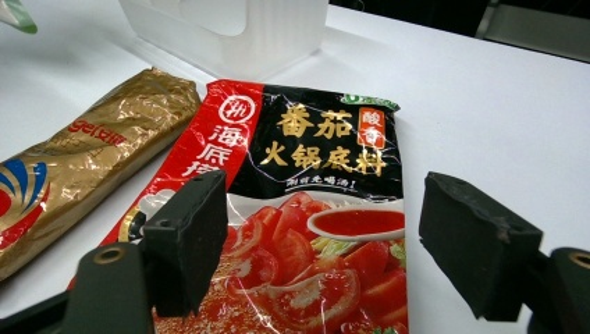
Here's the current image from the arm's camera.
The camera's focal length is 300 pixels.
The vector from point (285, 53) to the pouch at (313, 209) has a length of 20 centimeters.
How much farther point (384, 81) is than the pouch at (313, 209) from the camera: 14 centimeters.
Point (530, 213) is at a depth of 18 centimeters.
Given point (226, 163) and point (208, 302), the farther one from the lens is point (226, 163).
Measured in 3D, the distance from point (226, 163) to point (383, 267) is 11 centimeters.
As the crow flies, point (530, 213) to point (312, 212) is 14 centimeters.
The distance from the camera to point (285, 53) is 30 centimeters.
